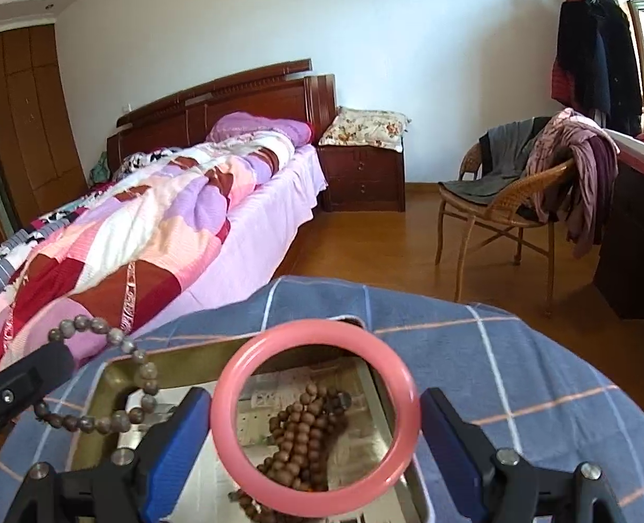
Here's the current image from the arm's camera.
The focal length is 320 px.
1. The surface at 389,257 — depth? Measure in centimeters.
roughly 157.7 centimeters
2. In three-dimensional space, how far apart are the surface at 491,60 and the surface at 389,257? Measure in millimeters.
roughly 1687 millimeters
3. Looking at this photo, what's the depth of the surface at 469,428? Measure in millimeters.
roughly 76 millimeters
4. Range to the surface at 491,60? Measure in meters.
roughly 1.707 meters
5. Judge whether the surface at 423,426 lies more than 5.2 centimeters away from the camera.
yes
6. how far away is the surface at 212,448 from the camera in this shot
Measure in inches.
roughly 6.9 inches
